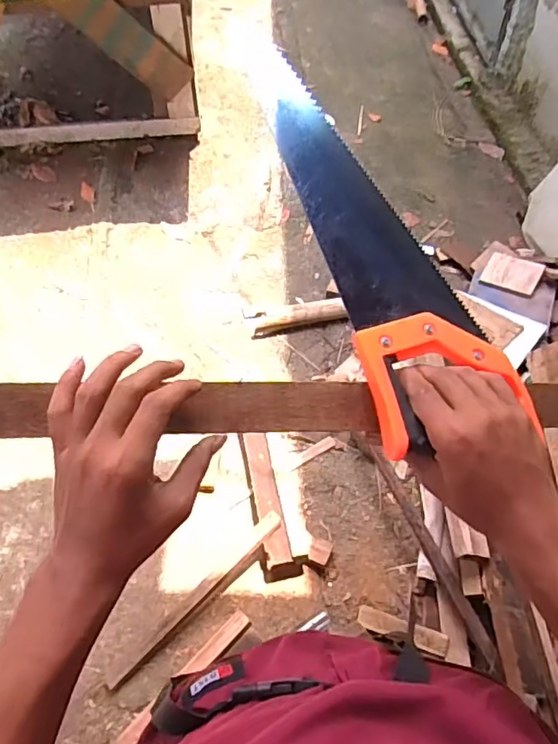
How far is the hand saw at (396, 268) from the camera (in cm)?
45.7
